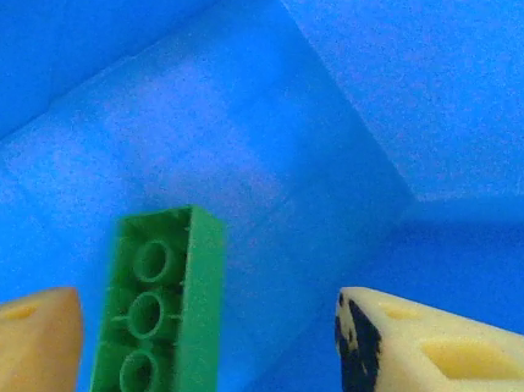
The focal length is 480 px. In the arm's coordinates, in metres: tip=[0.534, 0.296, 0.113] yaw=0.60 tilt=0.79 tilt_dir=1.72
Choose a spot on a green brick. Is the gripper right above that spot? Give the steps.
Green brick: at (156, 355)
Where the gripper would land: (150, 295)
Error right in the picture ≈ 0.000 m
Error up in the picture ≈ -0.014 m
Picture right, in the arm's axes = (cos(yaw), sin(yaw)) = (cos(0.60), sin(0.60)) = (0.825, 0.565)
Picture up, in the arm's axes = (-sin(yaw), cos(yaw)) = (-0.565, 0.825)
Move = error right × picture right + error up × picture up = 0.000 × (0.825, 0.565) + (-0.014) × (-0.565, 0.825) = (0.008, -0.012) m
New position = tip + move = (0.534, 0.296) + (0.008, -0.012) = (0.542, 0.284) m
Length of the move = √(0.008² + (-0.012)²) = 0.014 m
Lined up (within 0.02 m)? 0.014 < 0.02, so yes
